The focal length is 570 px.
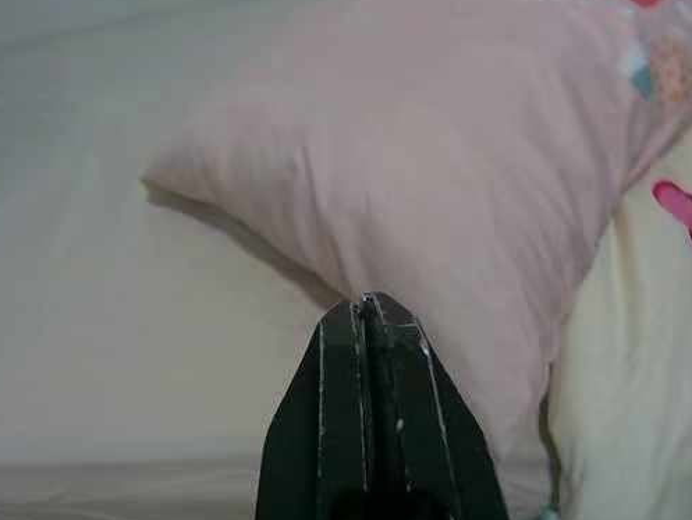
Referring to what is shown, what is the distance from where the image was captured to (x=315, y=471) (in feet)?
0.22

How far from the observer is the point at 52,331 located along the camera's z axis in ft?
1.56

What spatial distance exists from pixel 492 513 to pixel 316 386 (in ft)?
0.09

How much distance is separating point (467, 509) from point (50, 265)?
0.56 m

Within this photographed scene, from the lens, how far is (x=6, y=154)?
2.485ft

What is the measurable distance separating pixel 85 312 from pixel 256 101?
0.24m

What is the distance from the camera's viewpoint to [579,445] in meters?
0.34

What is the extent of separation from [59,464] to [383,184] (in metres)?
0.31

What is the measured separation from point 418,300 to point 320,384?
0.819 ft

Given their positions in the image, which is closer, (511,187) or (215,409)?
(511,187)

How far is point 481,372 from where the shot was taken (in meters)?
0.30

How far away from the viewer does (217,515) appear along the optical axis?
1.328 feet

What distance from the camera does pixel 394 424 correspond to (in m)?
0.07

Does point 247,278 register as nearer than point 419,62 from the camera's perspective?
No

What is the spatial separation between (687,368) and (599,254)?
3.68 inches

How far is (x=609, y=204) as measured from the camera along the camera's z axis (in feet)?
1.25

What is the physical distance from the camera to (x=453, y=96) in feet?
1.24

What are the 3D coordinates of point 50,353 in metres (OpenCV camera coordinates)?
(-0.247, 0.078, 0.459)

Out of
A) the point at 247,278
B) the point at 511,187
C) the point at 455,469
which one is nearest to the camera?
the point at 455,469

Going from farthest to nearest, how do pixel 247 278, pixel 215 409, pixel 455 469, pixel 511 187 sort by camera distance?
pixel 247 278 > pixel 215 409 > pixel 511 187 > pixel 455 469

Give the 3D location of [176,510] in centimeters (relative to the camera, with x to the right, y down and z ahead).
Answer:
(-12.3, 18.2, 40.2)

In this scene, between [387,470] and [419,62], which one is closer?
[387,470]

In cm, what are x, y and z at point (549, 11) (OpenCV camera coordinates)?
(15.3, -18.7, 42.6)
